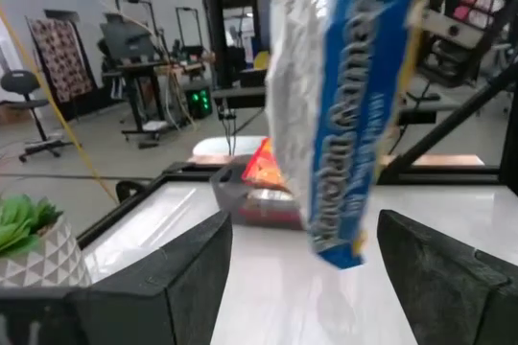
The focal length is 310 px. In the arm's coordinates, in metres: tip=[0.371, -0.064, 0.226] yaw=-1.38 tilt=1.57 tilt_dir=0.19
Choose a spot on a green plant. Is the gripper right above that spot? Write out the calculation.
Green plant: pixel (11, 220)
Where the gripper would land: (307, 229)
Error right in the picture ≈ -0.278 m
Error up in the picture ≈ 0.168 m
Picture right, in the arm's axes = (cos(yaw), sin(yaw)) = (cos(-1.38), sin(-1.38)) = (0.190, -0.982)
Picture up, in the arm's axes = (-sin(yaw), cos(yaw)) = (0.982, 0.190)
Move = error right × picture right + error up × picture up = -0.278 × (0.190, -0.982) + 0.168 × (0.982, 0.190) = (0.112, 0.305) m
Goal = tip + move = (0.371, -0.064) + (0.112, 0.305) = (0.483, 0.241) m
Distance to move = √(0.112² + 0.305²) = 0.325 m
Lined up (within 0.02 m)? 0.325 ≥ 0.02, so no
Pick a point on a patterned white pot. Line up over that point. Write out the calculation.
Patterned white pot: pixel (51, 266)
Where the gripper would land: (307, 229)
Error right in the picture ≈ -0.257 m
Error up in the picture ≈ 0.169 m, ignoring height (the point only appears below the landing spot because of the viewpoint)
Picture right, in the arm's axes = (cos(yaw), sin(yaw)) = (cos(-1.38), sin(-1.38)) = (0.190, -0.982)
Picture up, in the arm's axes = (-sin(yaw), cos(yaw)) = (0.982, 0.190)
Move = error right × picture right + error up × picture up = -0.257 × (0.190, -0.982) + 0.169 × (0.982, 0.190) = (0.117, 0.284) m
Goal = tip + move = (0.371, -0.064) + (0.117, 0.284) = (0.488, 0.220) m
Distance to move = √(0.117² + 0.284²) = 0.307 m
Lined up before the move (within 0.02 m)? 0.307 ≥ 0.02, so no
